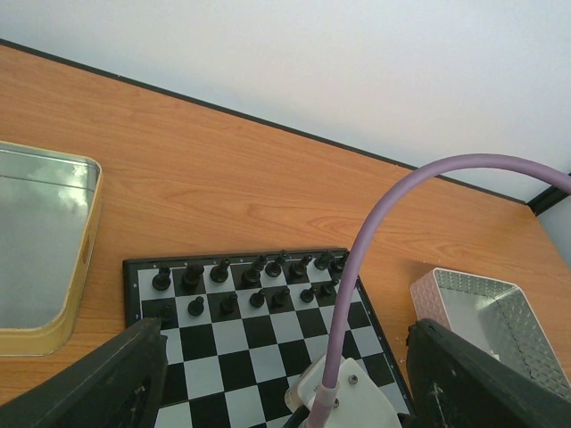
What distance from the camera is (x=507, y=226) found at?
2.343 feet

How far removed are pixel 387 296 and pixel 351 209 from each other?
0.149 meters

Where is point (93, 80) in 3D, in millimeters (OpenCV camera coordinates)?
(-278, -197, 506)

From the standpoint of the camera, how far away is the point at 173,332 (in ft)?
1.057

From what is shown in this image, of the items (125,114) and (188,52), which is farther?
(188,52)

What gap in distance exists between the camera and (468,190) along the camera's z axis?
745 mm

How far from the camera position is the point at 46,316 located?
302 millimetres

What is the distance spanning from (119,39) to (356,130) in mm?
427

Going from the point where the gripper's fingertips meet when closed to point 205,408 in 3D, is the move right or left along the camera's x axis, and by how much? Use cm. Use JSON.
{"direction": "left", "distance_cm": 6.7}

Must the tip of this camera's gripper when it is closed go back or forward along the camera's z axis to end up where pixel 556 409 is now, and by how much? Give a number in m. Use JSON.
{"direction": "back", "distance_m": 0.043}

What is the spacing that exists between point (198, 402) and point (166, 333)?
0.067 meters

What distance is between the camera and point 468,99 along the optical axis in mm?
626

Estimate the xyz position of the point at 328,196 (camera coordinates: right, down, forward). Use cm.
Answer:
(7.3, -2.9, 55.1)

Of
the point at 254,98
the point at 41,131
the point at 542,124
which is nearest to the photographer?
the point at 41,131

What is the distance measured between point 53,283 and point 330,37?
48.7cm

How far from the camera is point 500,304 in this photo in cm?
53.7

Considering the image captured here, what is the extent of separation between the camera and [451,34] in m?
0.533

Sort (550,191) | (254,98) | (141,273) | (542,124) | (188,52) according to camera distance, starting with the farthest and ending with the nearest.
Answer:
(550,191) → (542,124) → (254,98) → (188,52) → (141,273)

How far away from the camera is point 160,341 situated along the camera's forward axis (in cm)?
9.3

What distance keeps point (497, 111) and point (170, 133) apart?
58.9 centimetres

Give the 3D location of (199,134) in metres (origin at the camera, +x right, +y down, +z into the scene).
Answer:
(-0.125, -0.121, 0.523)

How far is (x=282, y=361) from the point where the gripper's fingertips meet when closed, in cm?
27.3

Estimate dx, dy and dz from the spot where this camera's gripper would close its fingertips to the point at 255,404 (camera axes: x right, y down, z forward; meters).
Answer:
(-0.026, 0.135, 0.216)

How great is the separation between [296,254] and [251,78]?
1.039 feet

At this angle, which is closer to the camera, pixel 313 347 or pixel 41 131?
pixel 313 347

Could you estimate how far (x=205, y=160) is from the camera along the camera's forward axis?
1.624 ft

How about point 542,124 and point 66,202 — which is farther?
point 542,124
